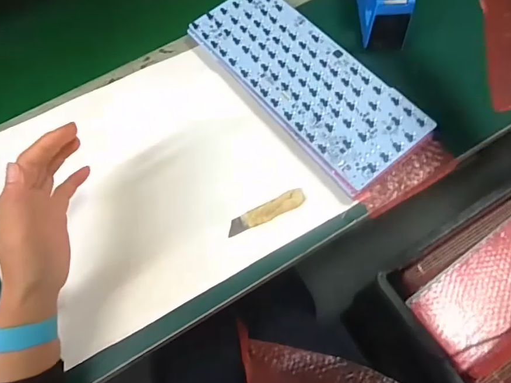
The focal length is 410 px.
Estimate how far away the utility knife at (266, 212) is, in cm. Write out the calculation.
Edges: (228, 232), (304, 194)
Actual span parallel to the image plane ≈ 9.2 cm
Span in pixels = √((304 - 228)² + (232 - 194)²) = 85 px
Depth = focal length · actual span / span in pixels = 410 · 9.2 / 85 = 44.4 cm
